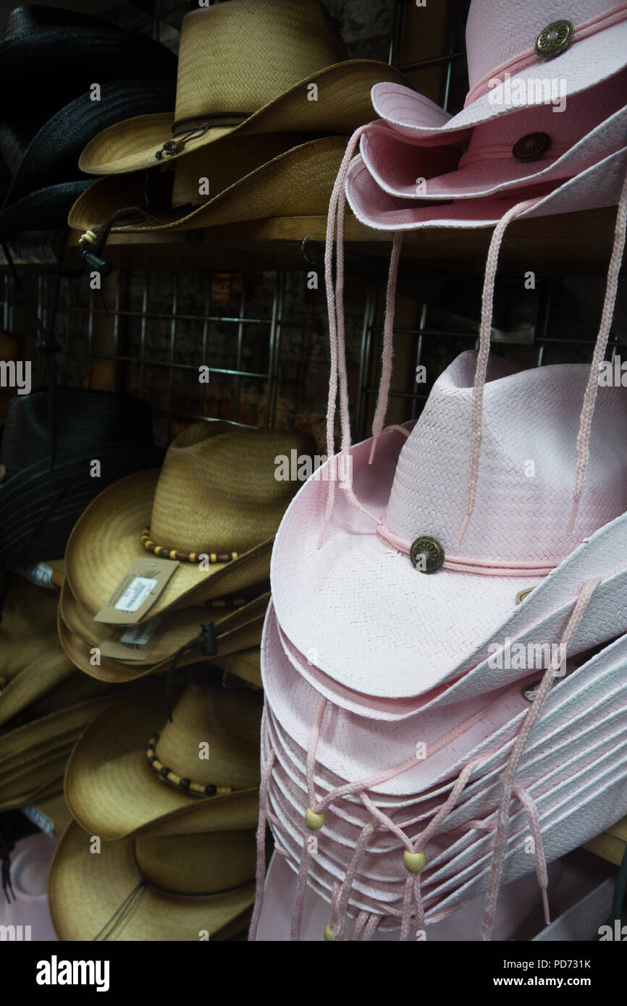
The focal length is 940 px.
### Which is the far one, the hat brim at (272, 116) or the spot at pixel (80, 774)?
spot at pixel (80, 774)

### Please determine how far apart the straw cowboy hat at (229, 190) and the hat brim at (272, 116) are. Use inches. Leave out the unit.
3.6

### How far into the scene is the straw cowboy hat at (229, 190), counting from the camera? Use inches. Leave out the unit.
38.2

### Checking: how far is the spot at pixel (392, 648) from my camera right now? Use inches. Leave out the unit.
33.4

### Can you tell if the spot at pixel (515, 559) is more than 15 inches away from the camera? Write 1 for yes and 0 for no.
1

